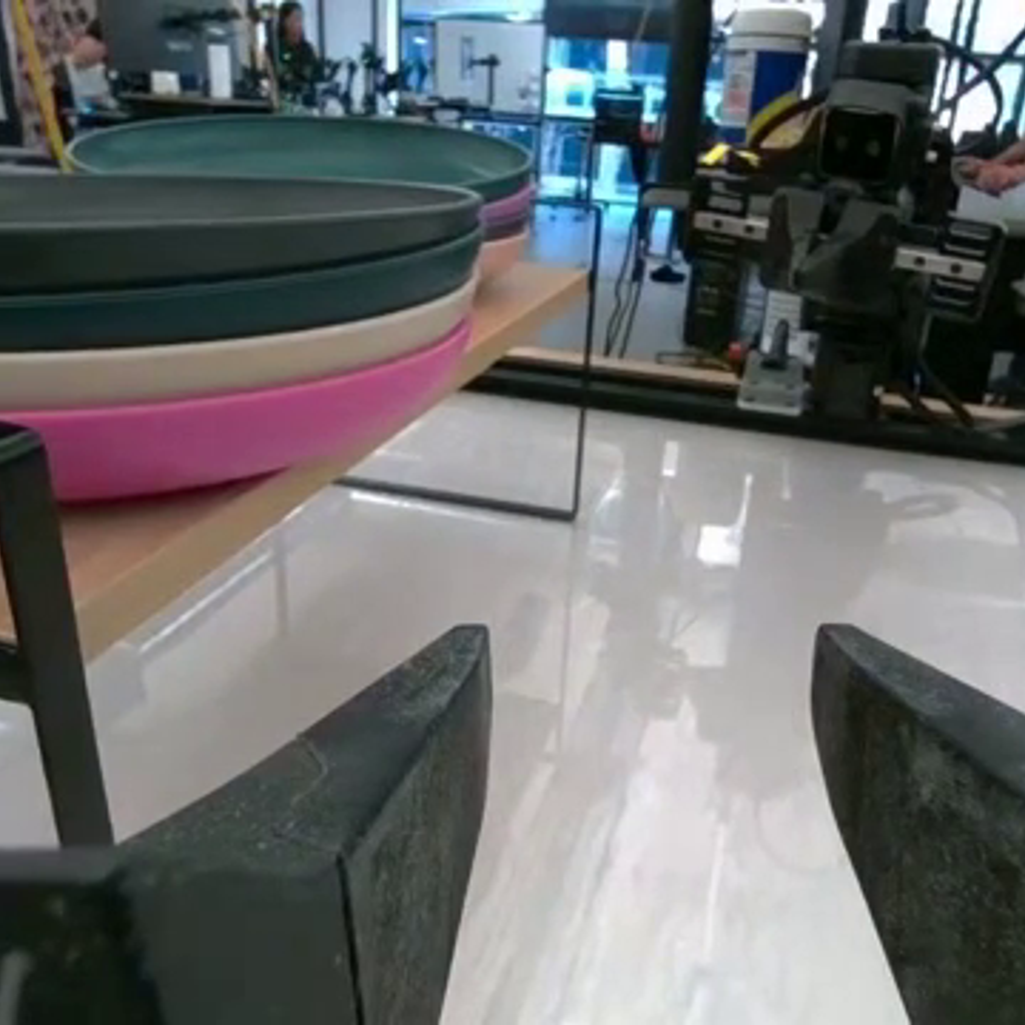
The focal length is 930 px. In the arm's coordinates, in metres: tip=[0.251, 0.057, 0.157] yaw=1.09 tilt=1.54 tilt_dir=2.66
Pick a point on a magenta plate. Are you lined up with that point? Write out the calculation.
Magenta plate: at (169, 445)
Where the gripper would land if it went straight down: below the image
Offset right in the image ~ -0.090 m
Offset up in the image ~ 0.080 m
Image right, in the arm's axes = (cos(yaw), sin(yaw)) = (cos(1.09), sin(1.09)) = (0.462, 0.887)
Image up, in the arm's axes = (-sin(yaw), cos(yaw)) = (-0.887, 0.462)
Move = offset right * image right + offset up * image up = -0.090 * (0.462, 0.887) + 0.080 * (-0.887, 0.462) = (-0.113, -0.043) m
Goal = tip + move = (0.251, 0.057) + (-0.113, -0.043) = (0.138, 0.014) m
Length of the move = sqrt((-0.113)**2 + (-0.043)**2) = 0.121 m
Lined up (within 0.02 m)? 0.121 >= 0.02, so no
